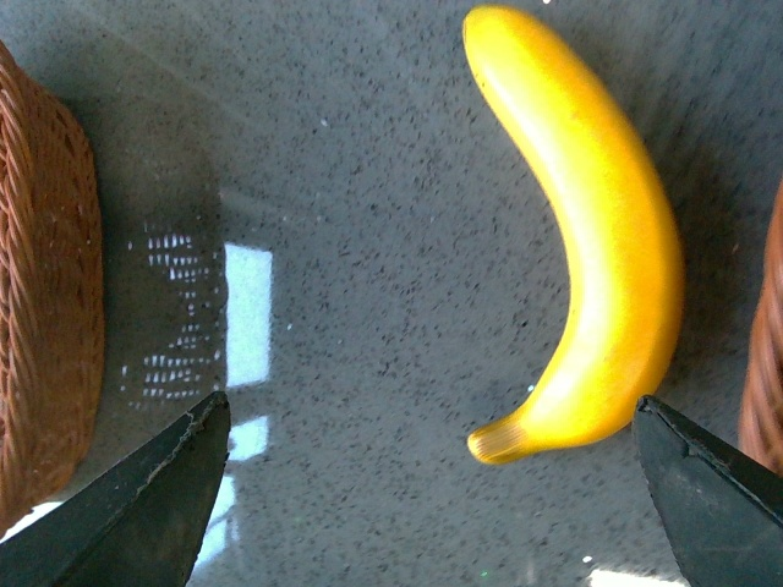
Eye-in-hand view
> What distance is the wicker basket at <50, 214> from the robot's fingertips, in centimetres? Digits only.
24.4
